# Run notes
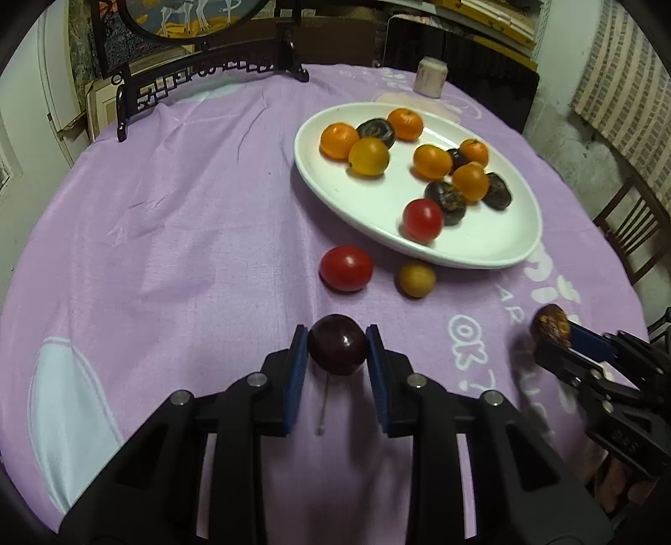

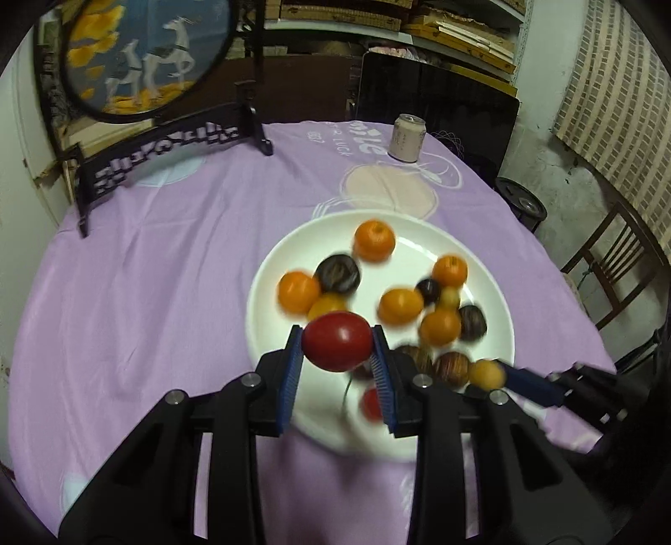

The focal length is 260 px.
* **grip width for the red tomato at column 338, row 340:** 3.1 centimeters
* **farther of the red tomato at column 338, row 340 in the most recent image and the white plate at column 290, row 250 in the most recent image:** The white plate
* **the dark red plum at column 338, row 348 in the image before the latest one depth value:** 10.7 centimeters
